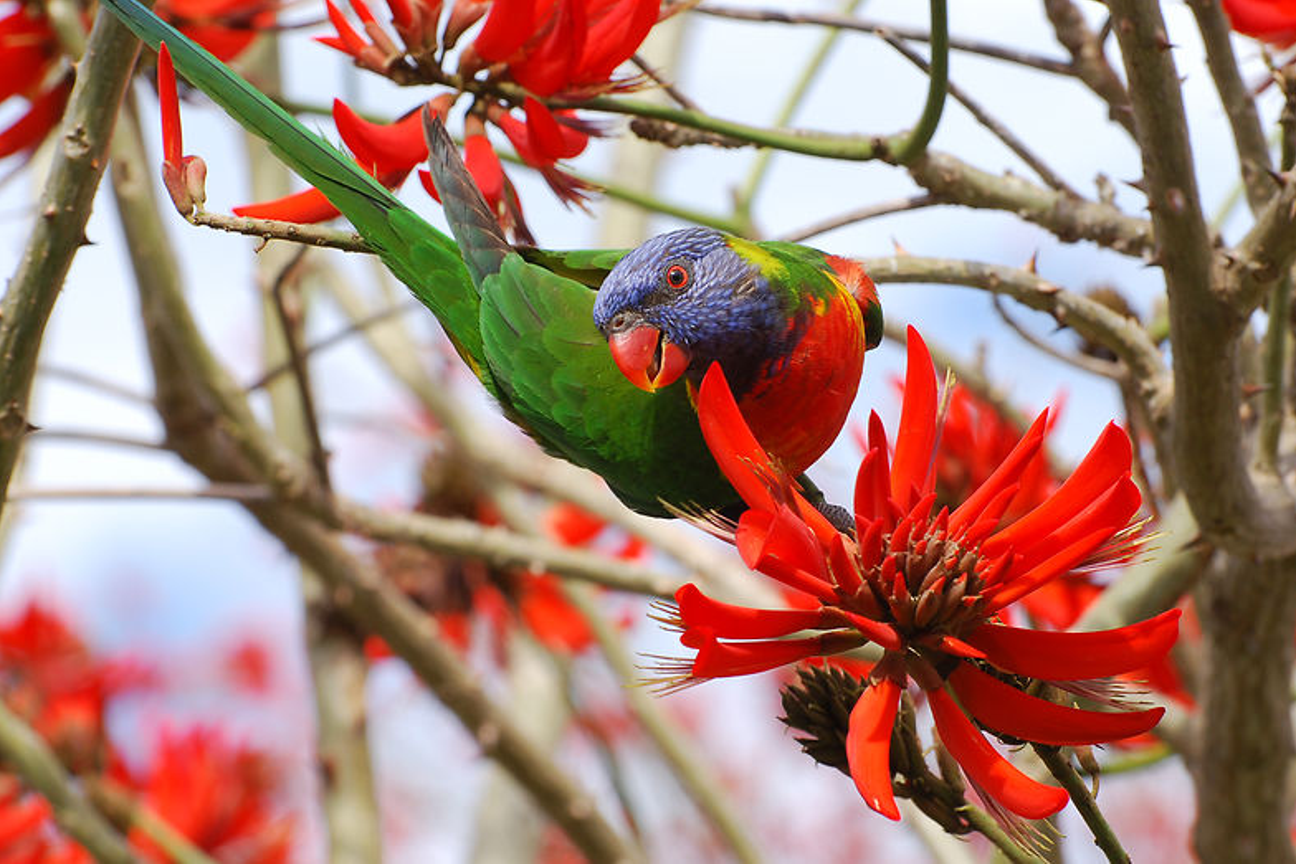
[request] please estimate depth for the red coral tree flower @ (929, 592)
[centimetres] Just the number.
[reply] 50.6
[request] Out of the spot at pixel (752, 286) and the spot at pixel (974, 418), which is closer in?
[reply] spot at pixel (752, 286)
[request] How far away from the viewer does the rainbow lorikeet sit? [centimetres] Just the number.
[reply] 63.8
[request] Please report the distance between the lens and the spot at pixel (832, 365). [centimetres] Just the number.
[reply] 63.5
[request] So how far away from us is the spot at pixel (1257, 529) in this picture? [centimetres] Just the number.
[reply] 62.6
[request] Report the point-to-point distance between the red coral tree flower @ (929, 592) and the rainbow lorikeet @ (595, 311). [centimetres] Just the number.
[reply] 17.1
